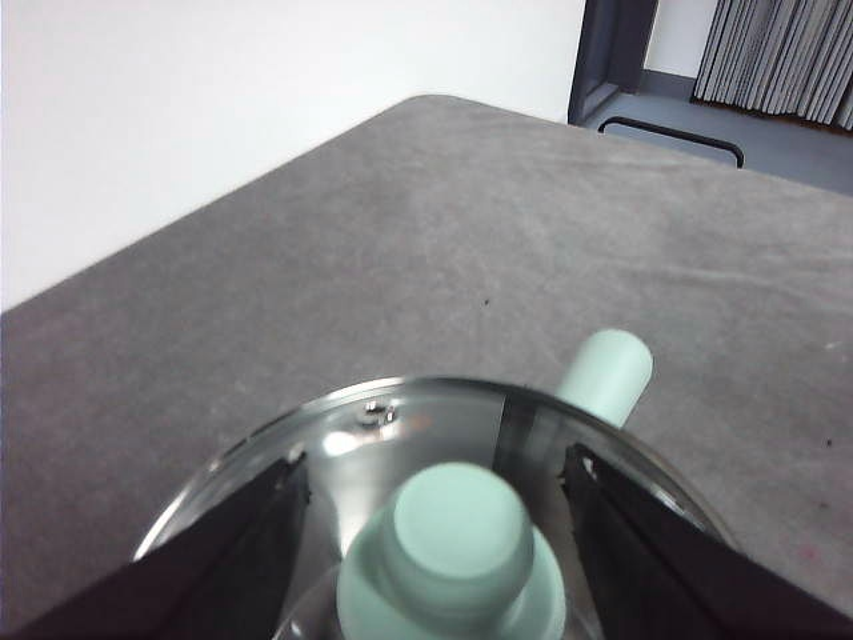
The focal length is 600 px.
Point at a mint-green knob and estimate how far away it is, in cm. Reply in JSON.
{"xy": [451, 563], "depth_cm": 11.5}
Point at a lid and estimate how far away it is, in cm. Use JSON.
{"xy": [371, 434], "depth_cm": 19.8}
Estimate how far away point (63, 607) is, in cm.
7.3
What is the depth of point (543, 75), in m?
1.186
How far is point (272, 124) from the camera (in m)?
0.614
